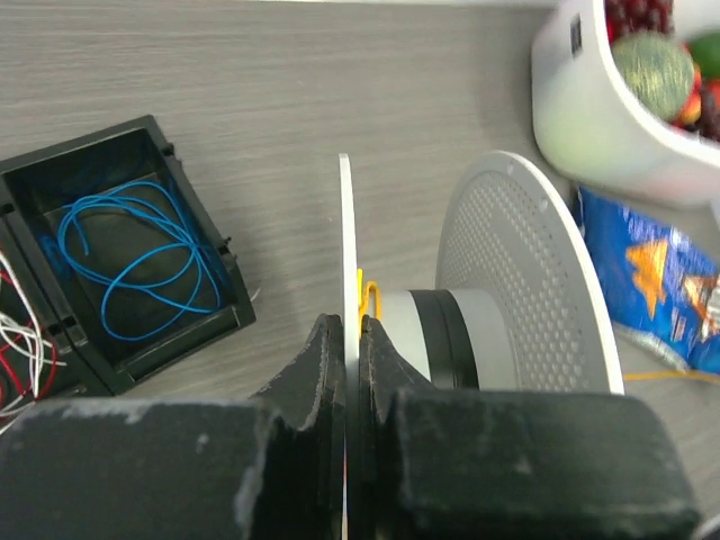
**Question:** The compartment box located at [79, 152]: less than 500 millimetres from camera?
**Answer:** yes

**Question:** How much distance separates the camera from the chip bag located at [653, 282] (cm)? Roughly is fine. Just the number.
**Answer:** 54

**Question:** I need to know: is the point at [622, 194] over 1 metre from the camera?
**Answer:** no

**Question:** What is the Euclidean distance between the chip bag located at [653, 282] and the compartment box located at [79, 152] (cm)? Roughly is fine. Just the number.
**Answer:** 61

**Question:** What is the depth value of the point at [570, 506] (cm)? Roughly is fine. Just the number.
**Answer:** 3

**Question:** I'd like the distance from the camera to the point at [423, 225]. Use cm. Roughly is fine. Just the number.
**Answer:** 49

